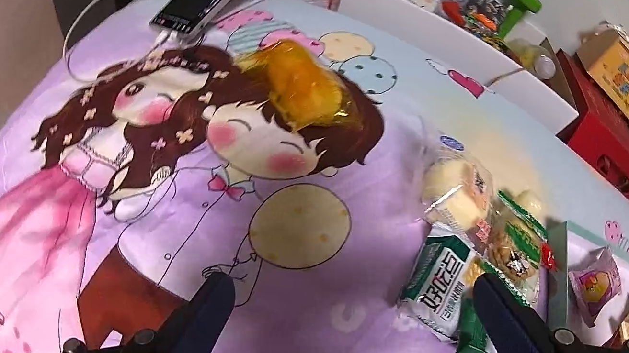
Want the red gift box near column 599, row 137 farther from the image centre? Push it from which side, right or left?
left
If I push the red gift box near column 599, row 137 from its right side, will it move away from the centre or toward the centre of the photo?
toward the centre
